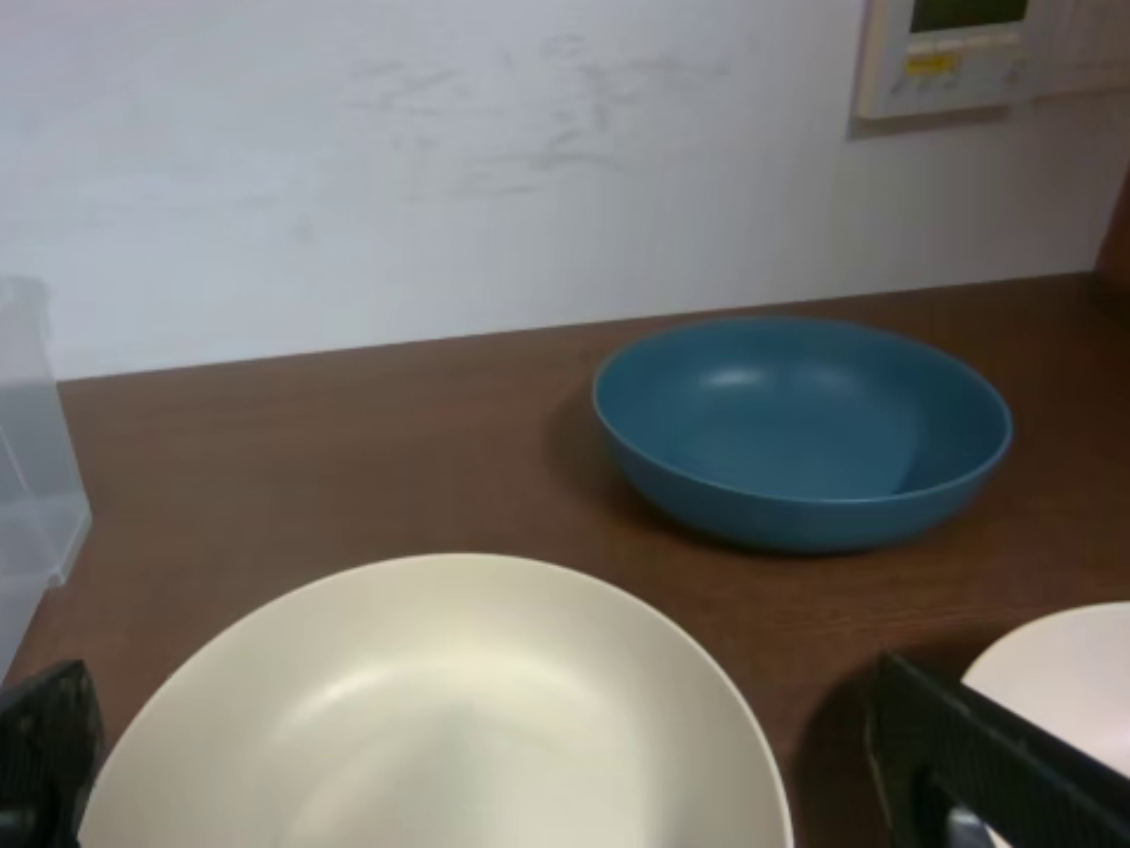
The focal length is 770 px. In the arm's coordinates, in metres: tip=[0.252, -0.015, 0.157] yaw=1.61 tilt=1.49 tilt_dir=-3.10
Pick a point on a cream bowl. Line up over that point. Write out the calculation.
Cream bowl: at (424, 705)
Going straight down, the gripper lands: below the image
Gap right in the image ≈ -0.031 m
Gap up in the image ≈ 0.138 m
Image right, in the arm's axes = (cos(yaw), sin(yaw)) = (cos(1.61), sin(1.61)) = (-0.039, 0.999)
Image up, in the arm's axes = (-sin(yaw), cos(yaw)) = (-0.999, -0.039)
Move = gap right × image right + gap up × image up = -0.031 × (-0.039, 0.999) + 0.138 × (-0.999, -0.039) = (-0.137, -0.036) m
Goal = tip + move = (0.252, -0.015) + (-0.137, -0.036) = (0.115, -0.051) m
Length of the move = √((-0.137)² + (-0.036)²) = 0.142 m
Lined up to begin with (within 0.02 m)? 0.142 ≥ 0.02, so no
